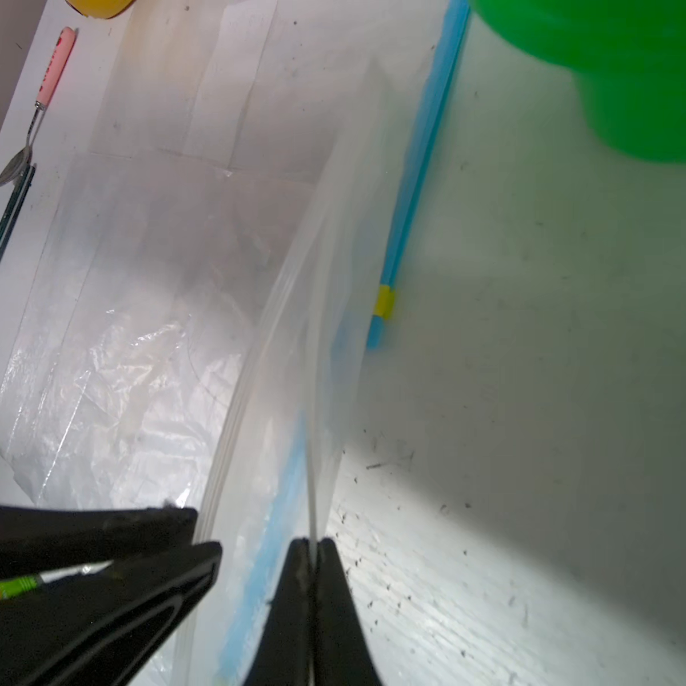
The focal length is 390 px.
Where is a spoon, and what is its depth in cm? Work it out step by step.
Location: (19, 163)
Edge pixels: (8, 181), (74, 30)
Apparent span = √((74 − 8)² + (181 − 30)²) = 165 px
Actual span ≈ 16.9 cm
Distance = focal length × actual span ÷ apparent span = 390 × 16.9 ÷ 165 = 39.9 cm
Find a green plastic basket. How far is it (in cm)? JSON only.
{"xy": [663, 110], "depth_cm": 10.6}
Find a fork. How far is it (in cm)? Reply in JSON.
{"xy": [15, 201], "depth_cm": 41.2}
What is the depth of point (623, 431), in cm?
13.3
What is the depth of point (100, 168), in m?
0.343
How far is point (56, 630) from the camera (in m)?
0.066
